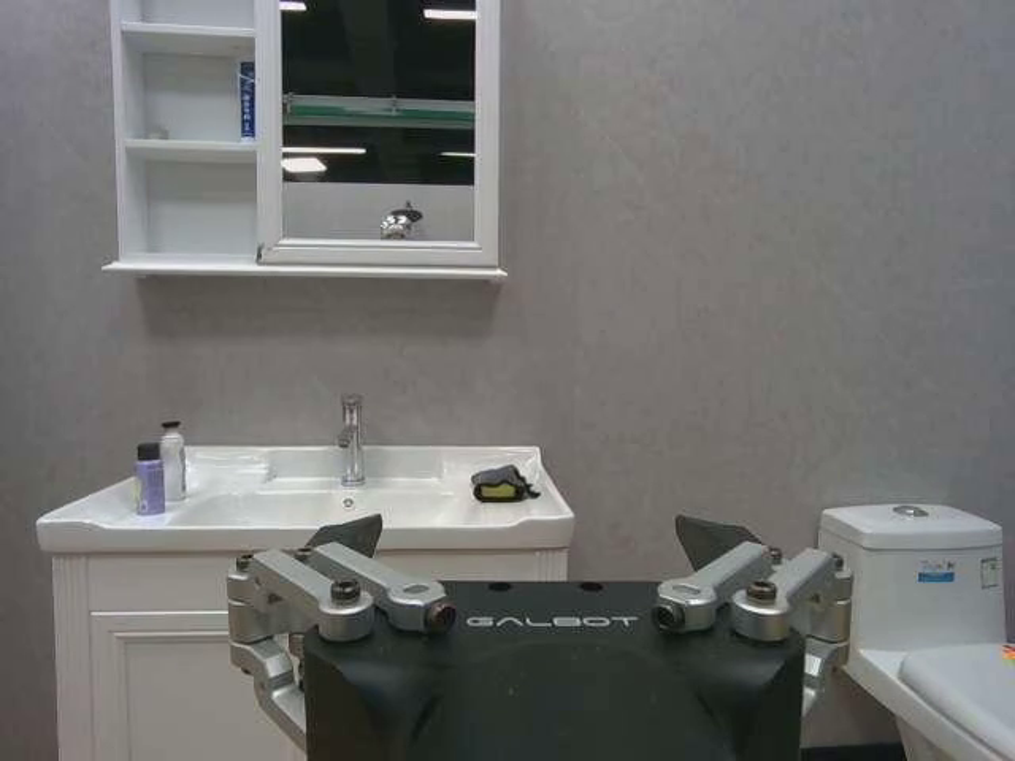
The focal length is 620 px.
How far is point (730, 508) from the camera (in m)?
1.447
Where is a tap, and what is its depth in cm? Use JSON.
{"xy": [351, 439], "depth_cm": 128.5}
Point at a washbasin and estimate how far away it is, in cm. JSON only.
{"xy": [256, 498], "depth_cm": 123.9}
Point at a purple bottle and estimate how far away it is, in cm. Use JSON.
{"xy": [149, 482], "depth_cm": 104.9}
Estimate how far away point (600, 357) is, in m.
1.400
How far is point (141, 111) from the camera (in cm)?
125.8
